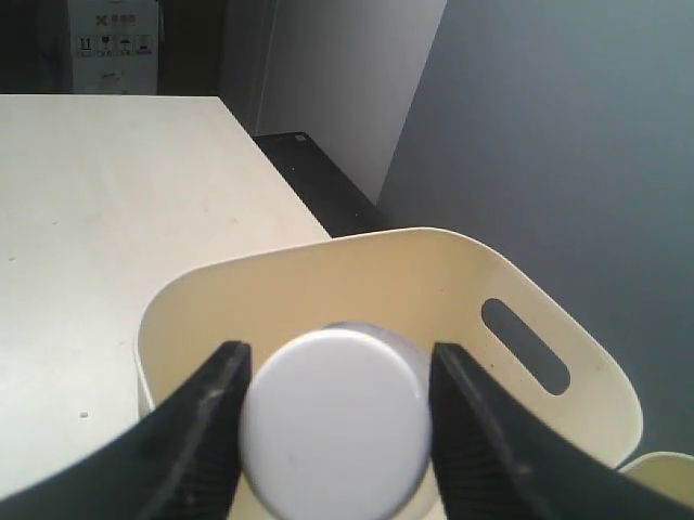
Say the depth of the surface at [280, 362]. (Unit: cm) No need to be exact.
10
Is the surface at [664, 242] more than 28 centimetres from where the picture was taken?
yes
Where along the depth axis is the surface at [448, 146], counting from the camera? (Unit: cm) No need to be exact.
84
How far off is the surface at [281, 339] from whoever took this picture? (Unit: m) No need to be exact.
0.34
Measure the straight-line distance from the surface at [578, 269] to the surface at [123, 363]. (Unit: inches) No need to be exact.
21
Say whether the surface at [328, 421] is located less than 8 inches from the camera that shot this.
yes
